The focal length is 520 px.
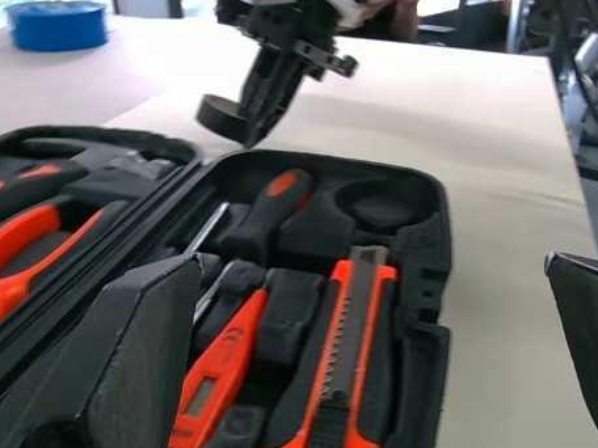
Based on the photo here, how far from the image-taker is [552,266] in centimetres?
9.9

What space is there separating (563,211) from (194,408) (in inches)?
10.63

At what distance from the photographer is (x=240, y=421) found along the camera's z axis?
16.6 centimetres

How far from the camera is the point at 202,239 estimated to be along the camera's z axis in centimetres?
25.9

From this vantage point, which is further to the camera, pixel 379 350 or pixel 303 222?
pixel 303 222

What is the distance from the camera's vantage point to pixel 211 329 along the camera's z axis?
7.98 inches

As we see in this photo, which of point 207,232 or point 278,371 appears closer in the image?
point 278,371

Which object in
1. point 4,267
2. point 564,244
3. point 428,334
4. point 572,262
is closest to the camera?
point 572,262

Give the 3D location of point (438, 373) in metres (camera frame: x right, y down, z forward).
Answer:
(0.048, 0.052, 0.173)

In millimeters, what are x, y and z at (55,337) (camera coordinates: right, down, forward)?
(-88, 41, 191)

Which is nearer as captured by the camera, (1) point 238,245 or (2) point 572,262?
(2) point 572,262

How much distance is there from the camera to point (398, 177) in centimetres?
30.7

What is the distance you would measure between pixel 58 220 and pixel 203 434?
0.517 ft

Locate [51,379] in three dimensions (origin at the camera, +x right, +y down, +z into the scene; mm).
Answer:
(-29, 18, 62)

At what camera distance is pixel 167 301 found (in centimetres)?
8.4

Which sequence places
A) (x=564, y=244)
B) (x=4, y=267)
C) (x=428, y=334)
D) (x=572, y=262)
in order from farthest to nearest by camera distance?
(x=564, y=244)
(x=4, y=267)
(x=428, y=334)
(x=572, y=262)

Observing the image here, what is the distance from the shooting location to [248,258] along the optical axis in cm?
24.6

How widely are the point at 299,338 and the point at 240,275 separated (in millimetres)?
44

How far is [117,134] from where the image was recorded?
347 mm

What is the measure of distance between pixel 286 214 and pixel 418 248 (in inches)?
2.78

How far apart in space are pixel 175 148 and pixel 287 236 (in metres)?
0.122

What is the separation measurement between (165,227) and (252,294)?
0.214 feet

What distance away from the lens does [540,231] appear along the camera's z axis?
306 mm
